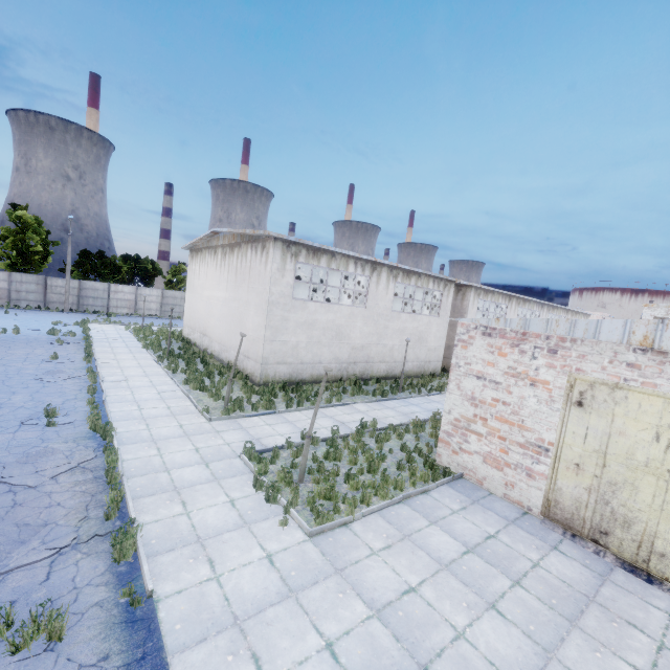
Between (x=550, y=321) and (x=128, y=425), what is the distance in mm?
13513

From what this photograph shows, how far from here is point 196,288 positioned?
27.8m

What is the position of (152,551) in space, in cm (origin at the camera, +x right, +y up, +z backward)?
(-346, -410, -635)

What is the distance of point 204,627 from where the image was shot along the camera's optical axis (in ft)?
16.6

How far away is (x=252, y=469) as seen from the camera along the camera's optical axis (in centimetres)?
953

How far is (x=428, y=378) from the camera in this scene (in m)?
25.2

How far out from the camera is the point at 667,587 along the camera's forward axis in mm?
7070

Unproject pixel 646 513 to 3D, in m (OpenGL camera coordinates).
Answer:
(6.93, -3.97, -7.46)

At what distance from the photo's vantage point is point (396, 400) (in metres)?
19.0

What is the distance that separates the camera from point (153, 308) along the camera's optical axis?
43812mm

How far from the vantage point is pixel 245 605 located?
5500mm

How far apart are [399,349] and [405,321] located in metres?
2.03

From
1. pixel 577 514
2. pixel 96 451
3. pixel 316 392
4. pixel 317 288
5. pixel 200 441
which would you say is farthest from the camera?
pixel 317 288

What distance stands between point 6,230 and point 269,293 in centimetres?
3732

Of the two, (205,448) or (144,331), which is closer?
(205,448)

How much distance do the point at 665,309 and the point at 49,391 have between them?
78377 mm

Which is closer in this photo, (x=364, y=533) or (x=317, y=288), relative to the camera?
(x=364, y=533)

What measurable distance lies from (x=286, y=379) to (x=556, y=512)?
13.5 metres

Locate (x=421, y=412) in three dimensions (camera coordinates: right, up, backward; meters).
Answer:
(4.46, -4.02, -17.28)

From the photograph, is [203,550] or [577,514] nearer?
[203,550]

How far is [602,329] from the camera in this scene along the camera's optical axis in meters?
8.01

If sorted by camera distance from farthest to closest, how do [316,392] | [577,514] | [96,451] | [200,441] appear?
[316,392], [200,441], [96,451], [577,514]

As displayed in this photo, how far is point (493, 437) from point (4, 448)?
45.5ft
